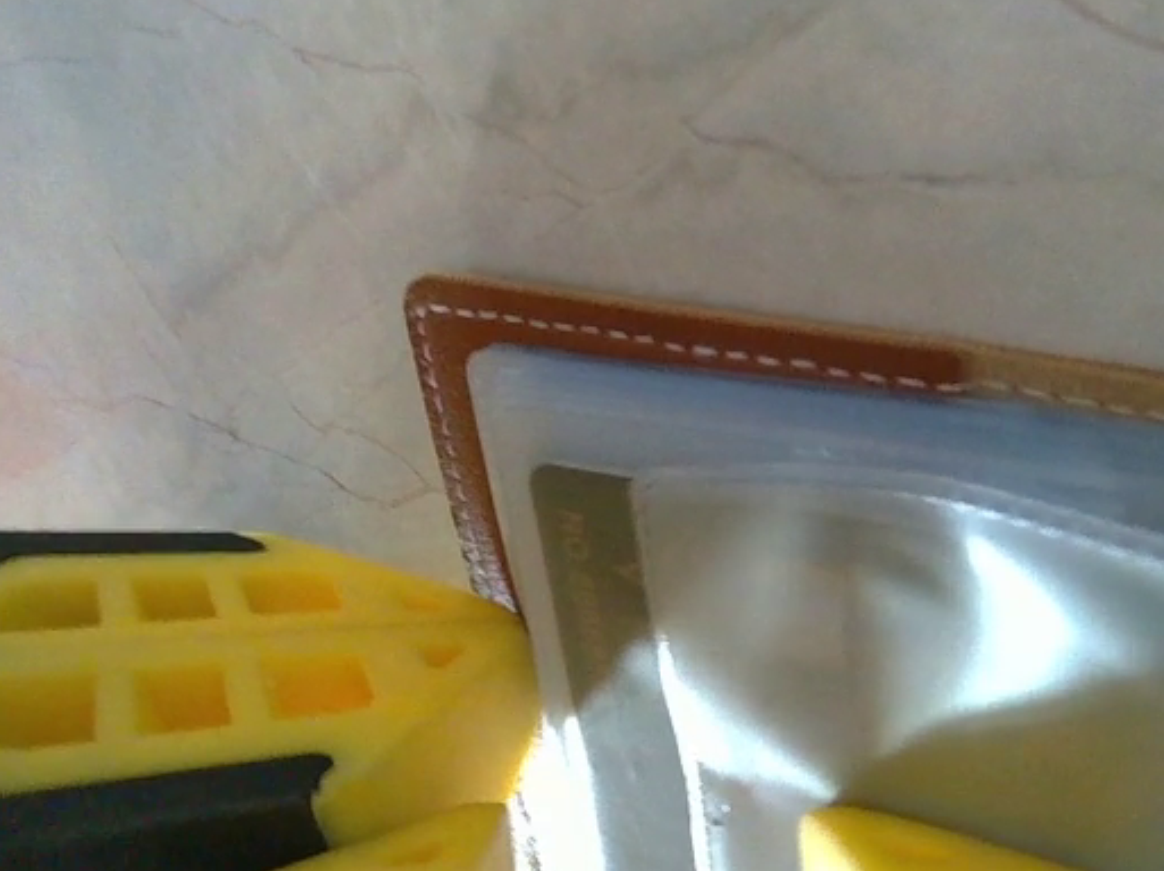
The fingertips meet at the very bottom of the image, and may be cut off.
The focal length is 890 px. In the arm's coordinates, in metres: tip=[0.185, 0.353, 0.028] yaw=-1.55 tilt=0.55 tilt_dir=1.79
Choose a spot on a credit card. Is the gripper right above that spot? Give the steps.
Credit card: pixel (597, 647)
Spot straight below the gripper: (709, 782)
Error right in the picture ≈ -0.015 m
Error up in the picture ≈ 0.012 m
Picture right, in the arm's axes = (cos(yaw), sin(yaw)) = (cos(-1.55), sin(-1.55)) = (0.021, -1.000)
Picture up, in the arm's axes = (-sin(yaw), cos(yaw)) = (1.000, 0.021)
Move = error right * picture right + error up * picture up = -0.015 * (0.021, -1.000) + 0.012 * (1.000, 0.021) = (0.012, 0.015) m
New position = tip + move = (0.185, 0.353) + (0.012, 0.015) = (0.197, 0.368) m
Length of the move = sqrt(0.012^2 + 0.015^2) = 0.019 m
Lined up (within 0.02 m)? 0.019 < 0.02, so yes
